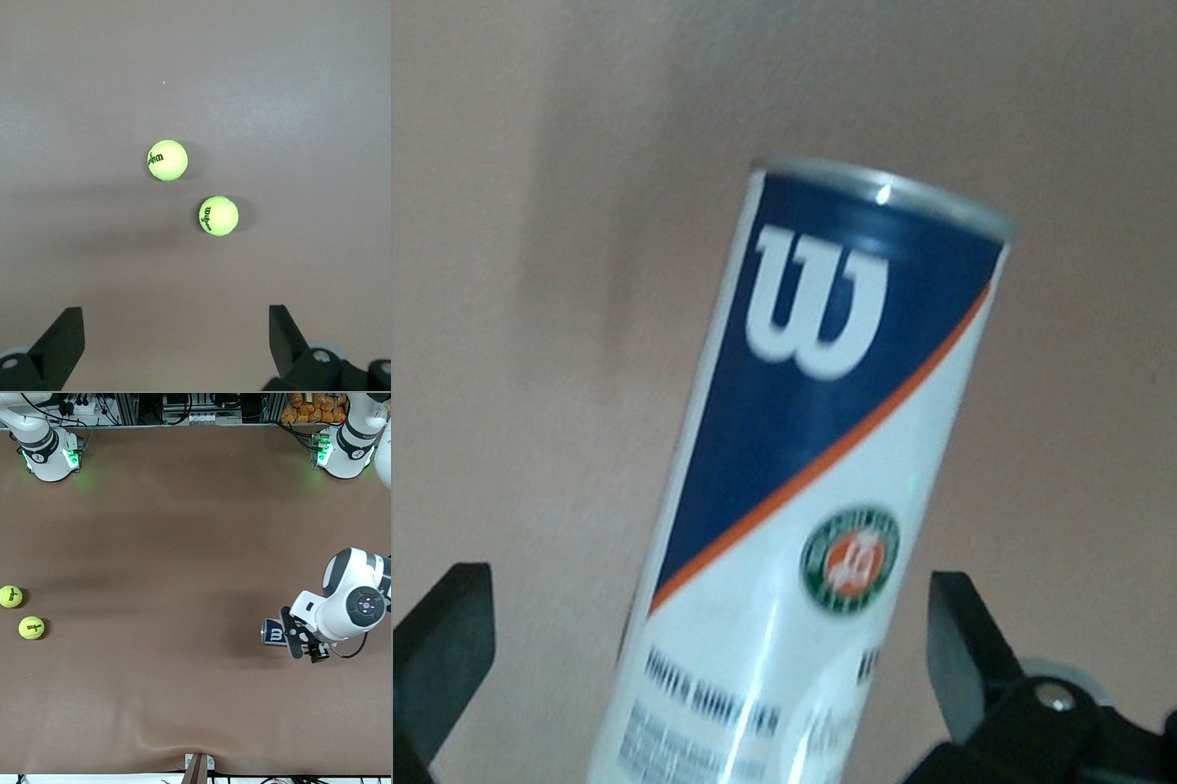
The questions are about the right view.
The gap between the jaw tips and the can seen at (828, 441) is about 4.8 centimeters.
